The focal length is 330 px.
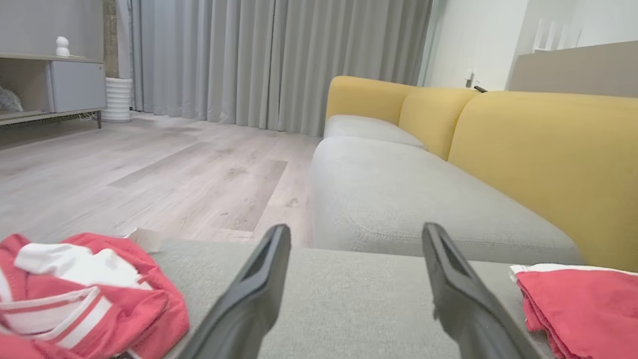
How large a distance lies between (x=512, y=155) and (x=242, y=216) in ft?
3.56

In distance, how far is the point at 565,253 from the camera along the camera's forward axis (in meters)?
0.66

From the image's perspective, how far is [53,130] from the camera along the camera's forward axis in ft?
8.25

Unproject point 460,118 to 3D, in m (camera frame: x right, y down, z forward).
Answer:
(0.703, -0.305, 1.609)

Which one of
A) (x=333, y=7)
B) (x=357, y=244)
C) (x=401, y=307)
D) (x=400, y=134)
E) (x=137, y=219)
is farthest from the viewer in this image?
(x=333, y=7)

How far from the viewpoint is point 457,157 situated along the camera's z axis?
1.55 metres

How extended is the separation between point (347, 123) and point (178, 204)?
121.0cm

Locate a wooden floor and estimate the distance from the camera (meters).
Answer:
(124, 172), 1.826 meters

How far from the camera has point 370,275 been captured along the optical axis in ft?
1.26

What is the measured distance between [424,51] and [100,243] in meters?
3.75

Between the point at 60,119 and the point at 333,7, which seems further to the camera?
the point at 333,7

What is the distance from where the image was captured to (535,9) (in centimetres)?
167.0

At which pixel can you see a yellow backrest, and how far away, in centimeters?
(598, 165), 71.7 centimeters

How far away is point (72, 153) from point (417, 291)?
230.8cm

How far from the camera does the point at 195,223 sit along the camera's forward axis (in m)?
1.34

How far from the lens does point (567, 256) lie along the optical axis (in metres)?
0.66

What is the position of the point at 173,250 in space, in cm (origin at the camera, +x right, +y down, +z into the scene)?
(-17.7, 8.7, 41.7)

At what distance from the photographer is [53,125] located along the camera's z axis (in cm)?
266.0

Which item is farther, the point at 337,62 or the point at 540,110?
the point at 337,62
